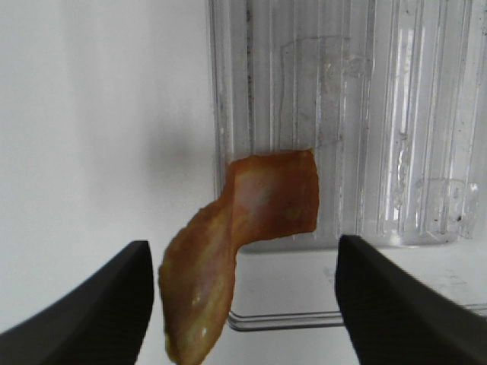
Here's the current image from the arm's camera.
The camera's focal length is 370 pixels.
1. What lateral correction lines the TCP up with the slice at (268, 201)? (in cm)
right: 1.4
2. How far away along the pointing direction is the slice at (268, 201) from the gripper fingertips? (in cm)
6.2
